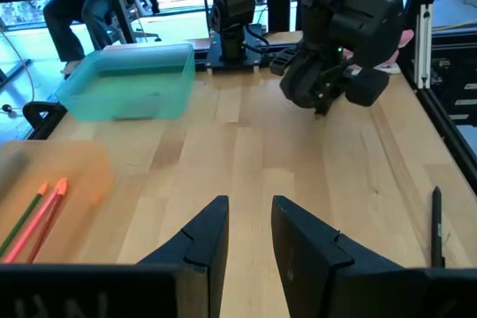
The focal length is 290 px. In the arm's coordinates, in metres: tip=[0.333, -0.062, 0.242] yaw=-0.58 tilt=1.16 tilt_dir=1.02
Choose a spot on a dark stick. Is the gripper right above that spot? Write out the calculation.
Dark stick: pixel (437, 260)
Where the gripper would land: below the image
Offset right in the image: about 0.213 m
Offset up in the image: about 0.088 m
Image right, in the arm's axes = (cos(yaw), sin(yaw)) = (cos(-0.58), sin(-0.58)) = (0.836, -0.548)
Image up, in the arm's axes = (-sin(yaw), cos(yaw)) = (0.548, 0.836)
Move = offset right * image right + offset up * image up = 0.213 * (0.836, -0.548) + 0.088 * (0.548, 0.836) = (0.226, -0.043) m
Target = tip + move = (0.333, -0.062) + (0.226, -0.043) = (0.559, -0.105) m
Distance to move = sqrt(0.226^2 + (-0.043)^2) = 0.230 m
Lined up (within 0.02 m)? 0.230 >= 0.02, so no
